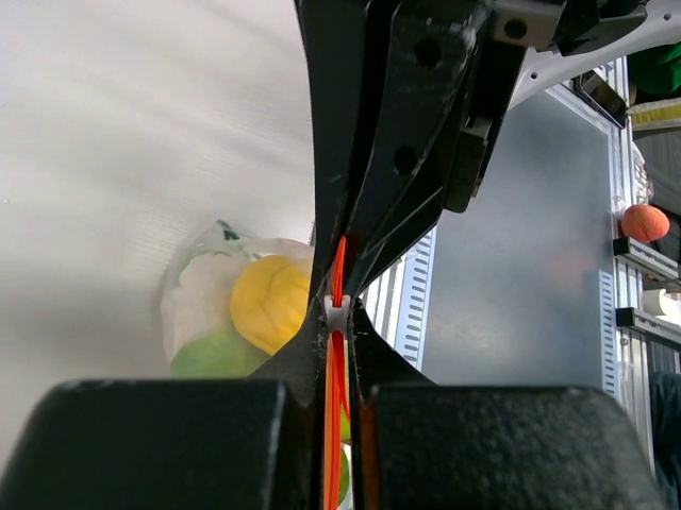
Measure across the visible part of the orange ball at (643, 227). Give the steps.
Real span ≈ 6.1 cm
Edge pixels: (638, 241), (652, 206)
Span in pixels = √((652 - 638)² + (241 - 206)²) = 38 px
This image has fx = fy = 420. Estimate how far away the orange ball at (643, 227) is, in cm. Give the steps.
Depth = focal length · real span / span in pixels = 420 · 6.1 / 38 = 67.4 cm
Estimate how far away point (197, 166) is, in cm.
38.5
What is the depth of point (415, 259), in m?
0.485
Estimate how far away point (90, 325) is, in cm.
31.8
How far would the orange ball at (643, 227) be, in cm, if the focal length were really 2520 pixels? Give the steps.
Depth = focal length · real span / span in pixels = 2520 · 6.1 / 38 = 404.5 cm
